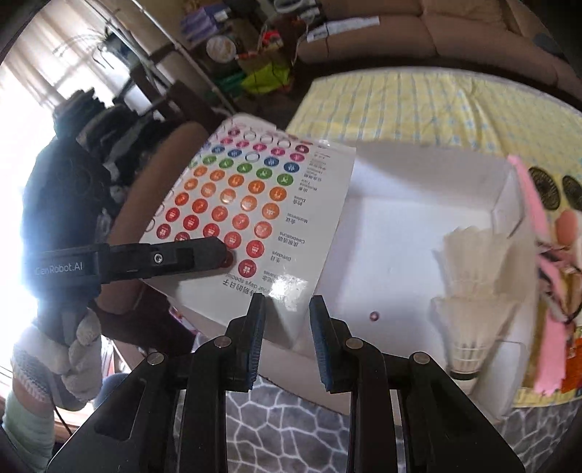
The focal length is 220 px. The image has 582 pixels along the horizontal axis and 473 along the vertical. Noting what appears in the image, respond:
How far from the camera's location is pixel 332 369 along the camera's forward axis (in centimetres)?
6.8

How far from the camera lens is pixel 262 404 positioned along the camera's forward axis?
0.607 feet

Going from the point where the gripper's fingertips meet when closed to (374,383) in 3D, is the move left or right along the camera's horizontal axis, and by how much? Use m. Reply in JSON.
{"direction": "right", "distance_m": 0.026}

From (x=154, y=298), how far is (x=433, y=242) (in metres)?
0.75

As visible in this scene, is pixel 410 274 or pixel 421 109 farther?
pixel 421 109

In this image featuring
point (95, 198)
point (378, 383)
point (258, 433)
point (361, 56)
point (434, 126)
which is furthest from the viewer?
point (361, 56)

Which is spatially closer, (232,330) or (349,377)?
(349,377)

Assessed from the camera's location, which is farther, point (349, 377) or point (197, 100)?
point (197, 100)

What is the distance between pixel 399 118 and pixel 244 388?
14.19 inches

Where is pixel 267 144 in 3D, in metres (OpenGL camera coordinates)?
(-0.015, 0.084, -0.181)

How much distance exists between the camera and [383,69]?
0.35 meters

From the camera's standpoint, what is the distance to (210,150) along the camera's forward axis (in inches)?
6.96

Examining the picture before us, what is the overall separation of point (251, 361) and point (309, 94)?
49.8 cm

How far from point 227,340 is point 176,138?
2.555 feet

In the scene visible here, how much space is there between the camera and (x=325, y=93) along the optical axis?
0.38m

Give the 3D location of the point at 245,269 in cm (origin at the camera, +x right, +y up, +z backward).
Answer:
(-2.4, -1.7, -13.5)

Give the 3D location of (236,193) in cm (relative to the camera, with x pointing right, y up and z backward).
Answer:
(-3.5, 3.5, -15.6)

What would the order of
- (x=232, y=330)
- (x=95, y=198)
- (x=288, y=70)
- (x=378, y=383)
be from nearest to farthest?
(x=378, y=383)
(x=232, y=330)
(x=95, y=198)
(x=288, y=70)

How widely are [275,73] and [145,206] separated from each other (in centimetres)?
95.5

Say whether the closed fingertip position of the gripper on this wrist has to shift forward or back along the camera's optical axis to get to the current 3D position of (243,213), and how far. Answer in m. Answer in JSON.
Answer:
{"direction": "forward", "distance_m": 0.020}

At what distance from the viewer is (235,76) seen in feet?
3.85

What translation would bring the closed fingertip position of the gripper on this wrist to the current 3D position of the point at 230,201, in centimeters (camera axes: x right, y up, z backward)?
(-4.0, 6.5, -2.4)

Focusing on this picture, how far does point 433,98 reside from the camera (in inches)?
9.96

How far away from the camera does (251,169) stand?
6.54 inches

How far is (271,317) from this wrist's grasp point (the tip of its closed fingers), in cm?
1.3

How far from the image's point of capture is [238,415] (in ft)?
0.61
